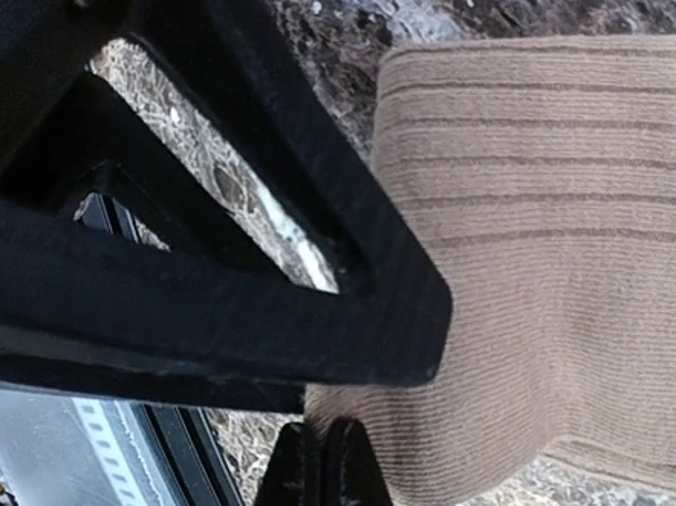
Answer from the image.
What is the depth value of the point at <54, 483>?
36.0 centimetres
What is the depth value of the point at <334, 309>?
6.2 centimetres
Which is further into the scene, the point at <445, 14> or the point at <656, 179>?
The point at <445, 14>
distance the point at <334, 309> and the point at <387, 60>
6.9 centimetres
Which has the larger distance to the camera, the point at <387, 60> or the point at <369, 471>?
The point at <387, 60>
